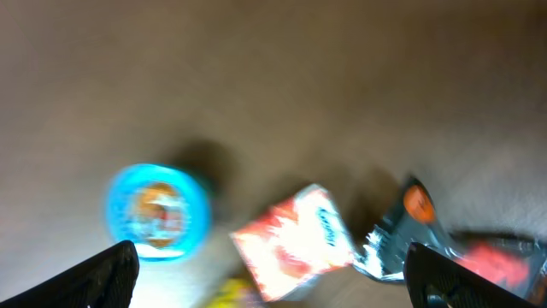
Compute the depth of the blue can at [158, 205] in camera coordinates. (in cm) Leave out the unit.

20.3

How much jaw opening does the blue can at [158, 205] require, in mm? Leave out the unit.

79

